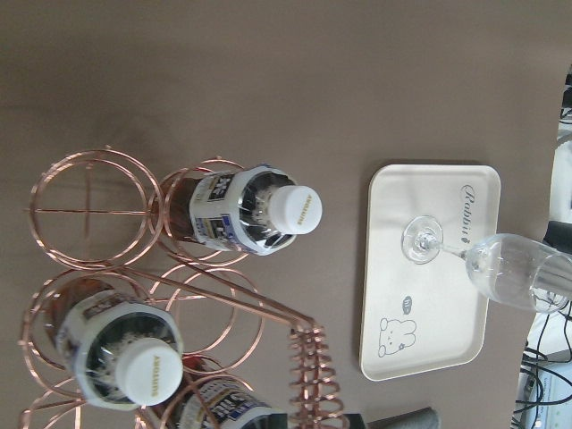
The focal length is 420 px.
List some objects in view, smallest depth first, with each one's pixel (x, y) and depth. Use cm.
1. bottle with white cap: [261, 209], 28.9 cm
2. clear wine glass: [520, 272], 42.7 cm
3. copper wire bottle rack: [170, 275], 47.1 cm
4. white rectangular tray: [416, 318], 60.8 cm

